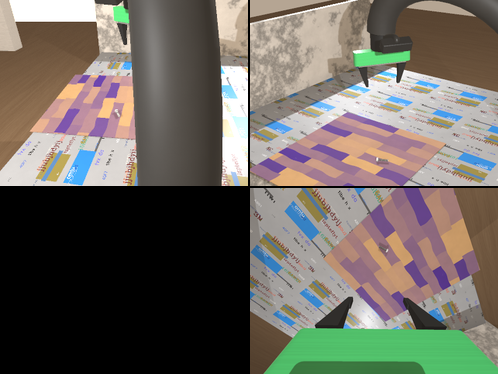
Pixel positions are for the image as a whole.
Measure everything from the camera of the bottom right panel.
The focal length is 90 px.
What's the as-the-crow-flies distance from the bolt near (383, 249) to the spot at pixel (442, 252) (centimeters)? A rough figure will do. 19 cm
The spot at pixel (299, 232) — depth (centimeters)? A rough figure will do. 27 cm
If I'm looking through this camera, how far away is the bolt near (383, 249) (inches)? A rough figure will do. 11 in
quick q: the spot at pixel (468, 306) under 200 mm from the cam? no
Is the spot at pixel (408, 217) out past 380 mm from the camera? no
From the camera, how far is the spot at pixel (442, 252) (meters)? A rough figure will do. 0.29 m
